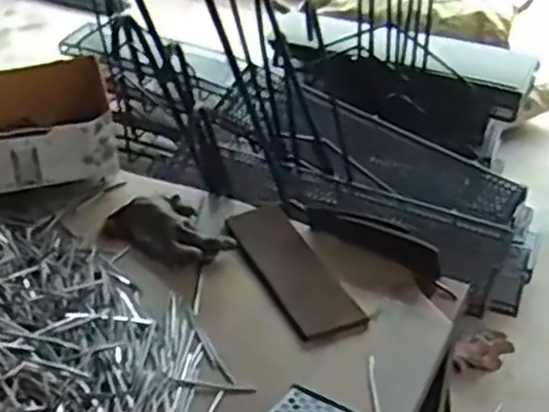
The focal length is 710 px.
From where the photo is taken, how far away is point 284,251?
0.957m

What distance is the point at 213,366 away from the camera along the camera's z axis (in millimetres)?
810

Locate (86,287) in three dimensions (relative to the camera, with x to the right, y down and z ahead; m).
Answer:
(-0.238, 0.103, 0.891)

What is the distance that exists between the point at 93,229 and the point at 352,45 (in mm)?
826

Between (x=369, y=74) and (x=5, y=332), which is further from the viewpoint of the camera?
(x=369, y=74)

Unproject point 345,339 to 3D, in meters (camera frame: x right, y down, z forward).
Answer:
(0.082, 0.156, 0.828)

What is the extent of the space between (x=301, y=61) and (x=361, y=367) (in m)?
0.993

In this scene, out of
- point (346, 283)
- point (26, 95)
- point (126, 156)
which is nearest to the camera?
point (346, 283)

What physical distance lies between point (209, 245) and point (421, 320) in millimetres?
287

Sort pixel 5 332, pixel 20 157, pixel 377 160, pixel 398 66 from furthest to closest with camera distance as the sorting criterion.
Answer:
1. pixel 398 66
2. pixel 377 160
3. pixel 20 157
4. pixel 5 332

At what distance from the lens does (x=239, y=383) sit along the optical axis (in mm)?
795

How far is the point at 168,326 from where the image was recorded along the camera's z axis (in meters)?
0.858

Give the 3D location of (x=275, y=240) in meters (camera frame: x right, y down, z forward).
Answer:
(0.001, 0.048, 0.970)

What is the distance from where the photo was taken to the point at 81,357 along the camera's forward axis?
2.577 feet

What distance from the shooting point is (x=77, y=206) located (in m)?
1.058

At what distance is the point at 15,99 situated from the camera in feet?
3.641

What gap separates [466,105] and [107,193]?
2.853 feet

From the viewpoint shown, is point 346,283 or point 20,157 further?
point 20,157

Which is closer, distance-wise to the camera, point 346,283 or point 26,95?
point 346,283

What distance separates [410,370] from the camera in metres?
0.791

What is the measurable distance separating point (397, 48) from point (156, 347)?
97.7 cm

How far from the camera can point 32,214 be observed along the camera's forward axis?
1.050 metres

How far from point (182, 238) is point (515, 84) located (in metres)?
0.992
